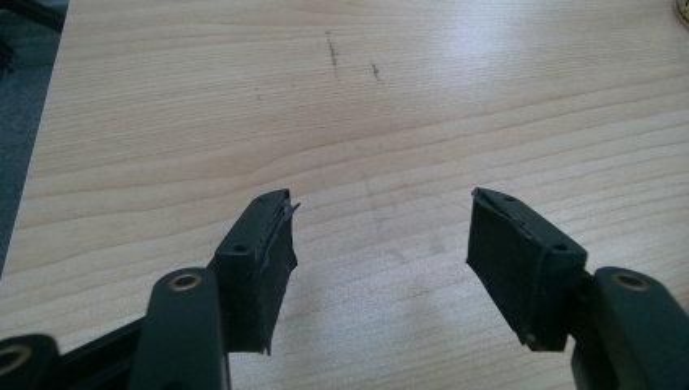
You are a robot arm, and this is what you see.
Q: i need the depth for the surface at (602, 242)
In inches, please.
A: 5.7
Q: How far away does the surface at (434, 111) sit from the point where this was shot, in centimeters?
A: 17.9
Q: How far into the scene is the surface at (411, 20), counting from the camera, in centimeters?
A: 21.4
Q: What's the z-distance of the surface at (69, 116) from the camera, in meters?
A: 0.176
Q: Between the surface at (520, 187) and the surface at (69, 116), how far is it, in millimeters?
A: 221
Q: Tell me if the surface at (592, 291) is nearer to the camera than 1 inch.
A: no
